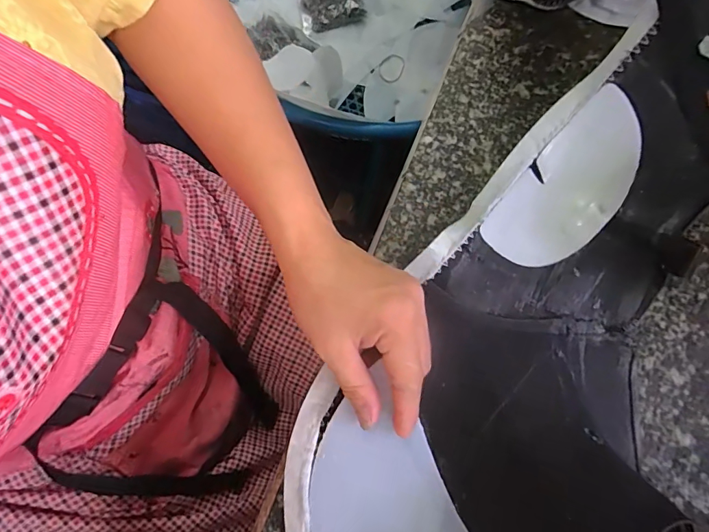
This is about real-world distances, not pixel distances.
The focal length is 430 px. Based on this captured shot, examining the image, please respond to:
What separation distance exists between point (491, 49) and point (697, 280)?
23.1 centimetres

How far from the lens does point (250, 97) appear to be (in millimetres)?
249

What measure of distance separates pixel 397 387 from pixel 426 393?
42mm

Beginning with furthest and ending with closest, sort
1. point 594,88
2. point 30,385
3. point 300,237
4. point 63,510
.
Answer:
point 63,510 → point 594,88 → point 300,237 → point 30,385

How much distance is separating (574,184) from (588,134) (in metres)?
0.04

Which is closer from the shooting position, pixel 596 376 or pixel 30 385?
pixel 30 385

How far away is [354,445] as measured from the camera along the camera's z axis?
24.9 centimetres

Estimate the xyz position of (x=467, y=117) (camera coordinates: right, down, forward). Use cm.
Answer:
(8.7, -11.4, 33.1)

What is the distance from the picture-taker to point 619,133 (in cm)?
29.0

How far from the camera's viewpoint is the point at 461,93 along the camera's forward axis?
0.34m

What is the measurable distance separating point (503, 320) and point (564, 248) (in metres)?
0.07

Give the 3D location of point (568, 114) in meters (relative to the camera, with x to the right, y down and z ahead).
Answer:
(0.148, -0.105, 0.298)

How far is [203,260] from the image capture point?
1.221 feet

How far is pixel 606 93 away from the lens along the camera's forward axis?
0.29 m

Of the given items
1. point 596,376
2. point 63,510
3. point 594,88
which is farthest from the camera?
point 63,510

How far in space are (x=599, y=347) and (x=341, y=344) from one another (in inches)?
6.58

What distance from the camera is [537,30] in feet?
1.18

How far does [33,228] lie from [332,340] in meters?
0.14

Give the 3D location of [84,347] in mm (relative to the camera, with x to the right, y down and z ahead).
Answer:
(-141, 42, 225)

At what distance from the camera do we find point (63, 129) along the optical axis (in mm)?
172

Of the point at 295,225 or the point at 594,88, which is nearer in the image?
the point at 295,225

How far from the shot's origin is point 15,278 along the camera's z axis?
167mm

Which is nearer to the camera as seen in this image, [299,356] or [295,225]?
[295,225]
